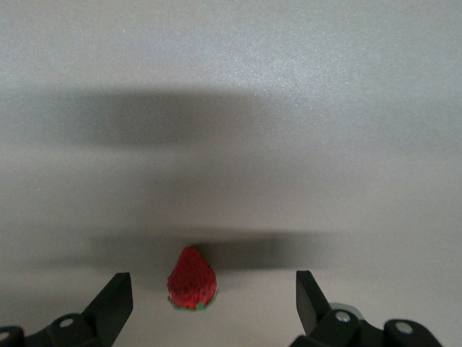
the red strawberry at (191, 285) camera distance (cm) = 17.0
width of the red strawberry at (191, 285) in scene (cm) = 3.0
